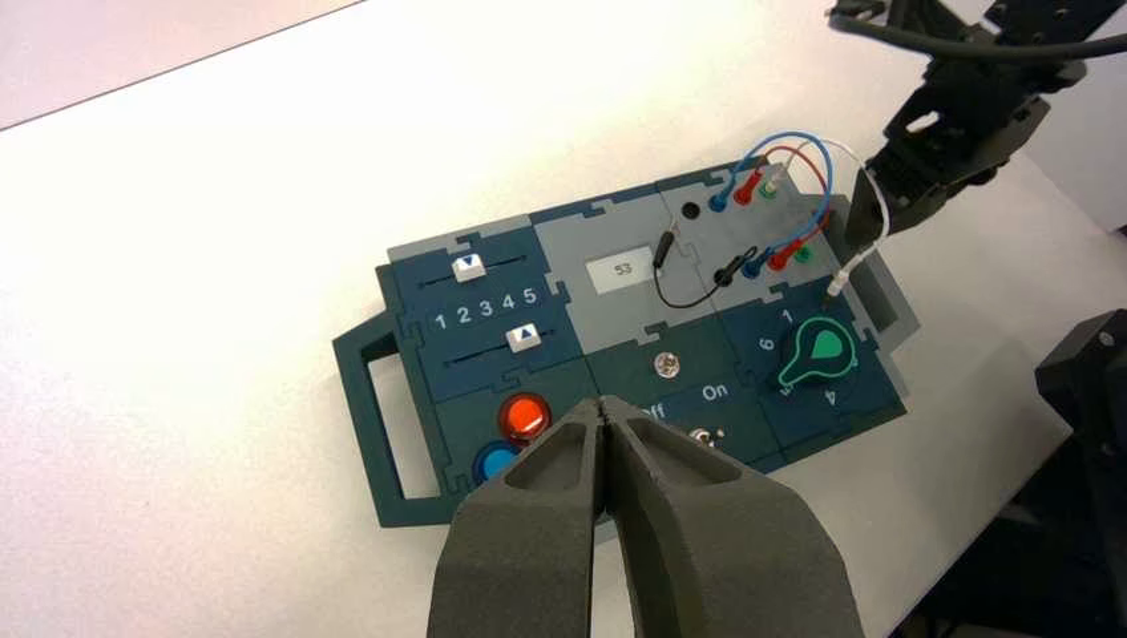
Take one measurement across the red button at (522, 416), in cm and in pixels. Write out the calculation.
Physical size ≈ 3.2 cm
Edges: (502, 433), (544, 400)
Apparent size = sqrt((544 - 502)^2 + (433 - 400)^2) = 53 px
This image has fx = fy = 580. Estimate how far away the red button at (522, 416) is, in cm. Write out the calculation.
Distance = focal length * physical size / apparent size = 580 * 3.2 / 53 = 35.0 cm
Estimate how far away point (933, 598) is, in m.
0.470
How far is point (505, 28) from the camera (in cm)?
57.3
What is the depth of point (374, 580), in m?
0.389
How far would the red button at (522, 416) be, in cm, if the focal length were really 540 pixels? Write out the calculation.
Distance = focal length * physical size / apparent size = 540 * 3.2 / 53 = 32.6 cm
